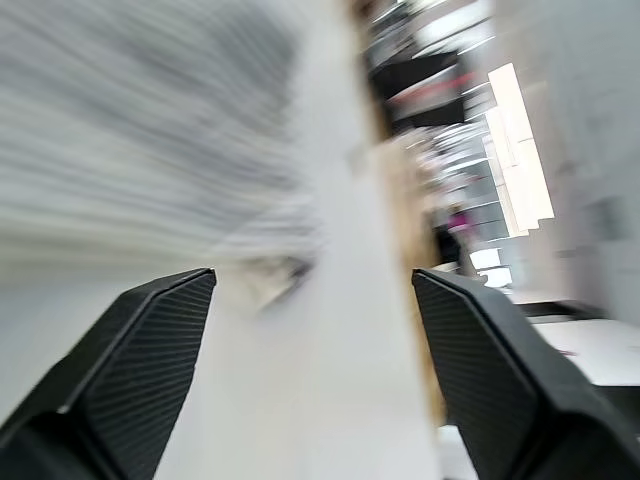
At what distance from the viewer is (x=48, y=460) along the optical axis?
0.158 feet

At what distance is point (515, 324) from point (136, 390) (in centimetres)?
7.7

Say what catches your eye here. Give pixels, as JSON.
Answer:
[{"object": "pale hem", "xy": [275, 271]}]

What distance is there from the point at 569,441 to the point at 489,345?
1.9 centimetres

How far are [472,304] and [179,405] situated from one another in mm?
76

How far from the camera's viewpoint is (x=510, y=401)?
0.05 m

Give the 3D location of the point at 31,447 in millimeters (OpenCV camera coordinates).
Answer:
(-45, 29, 46)

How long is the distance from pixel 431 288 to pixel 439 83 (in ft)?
3.04

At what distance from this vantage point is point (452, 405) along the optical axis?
7.6 cm

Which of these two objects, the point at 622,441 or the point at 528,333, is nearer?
the point at 622,441

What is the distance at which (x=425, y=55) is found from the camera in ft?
2.77

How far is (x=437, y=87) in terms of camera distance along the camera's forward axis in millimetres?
821

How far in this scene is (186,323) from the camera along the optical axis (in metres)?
0.08

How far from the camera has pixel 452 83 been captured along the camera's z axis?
0.81 meters

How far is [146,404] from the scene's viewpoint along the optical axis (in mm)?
65

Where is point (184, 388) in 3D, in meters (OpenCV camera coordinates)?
(-0.036, 0.035, 0.081)
